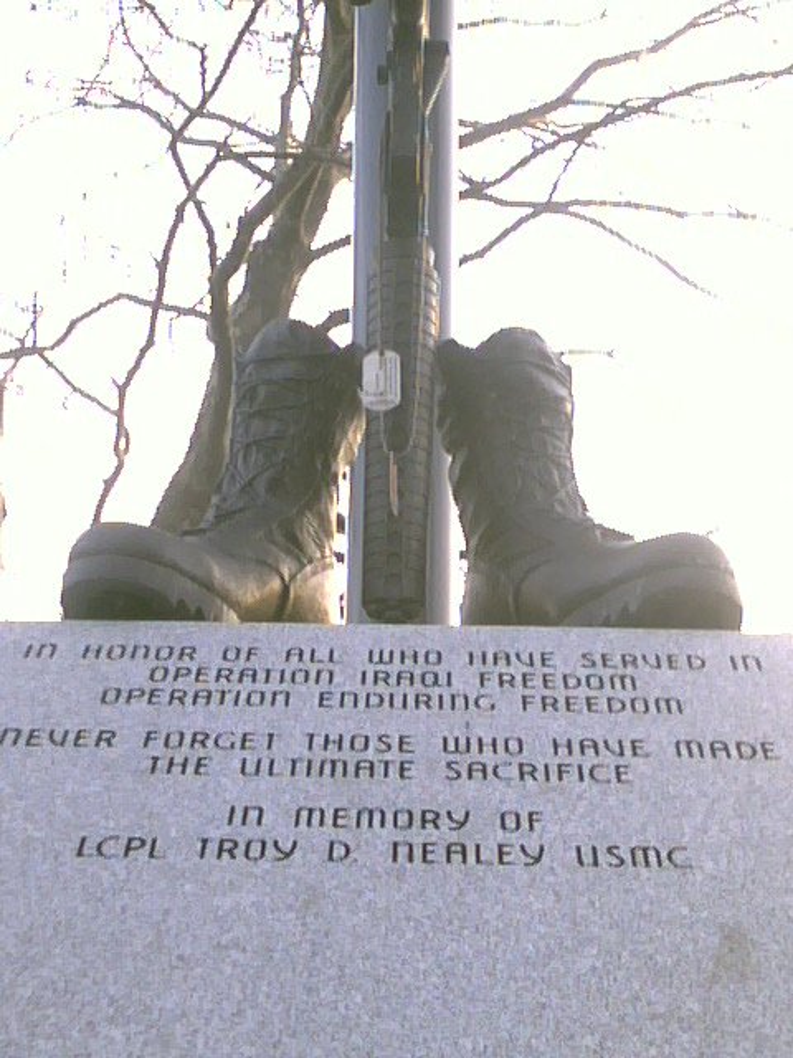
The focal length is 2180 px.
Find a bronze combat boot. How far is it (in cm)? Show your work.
Pixel: (246, 503)
Endpoints: (151, 619), (359, 364)
Apparent span = sqrt((359 - 151)^2 + (619 - 364)^2) = 329 px
Actual span ≈ 27.1 cm
Distance from the camera = focal length * actual span / apparent span = 2180 * 27.1 / 329 = 179.6 cm
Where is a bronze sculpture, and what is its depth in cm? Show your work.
Pixel: (484, 480)
Endpoints: (83, 534), (722, 554)
Apparent span = sqrt((722 - 83)^2 + (554 - 534)^2) = 639 px
Actual span ≈ 52.4 cm
Distance from the camera = focal length * actual span / apparent span = 2180 * 52.4 / 639 = 178.8 cm
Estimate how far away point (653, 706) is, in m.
1.467
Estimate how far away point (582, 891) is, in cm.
132.0
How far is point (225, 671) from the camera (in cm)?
149.2
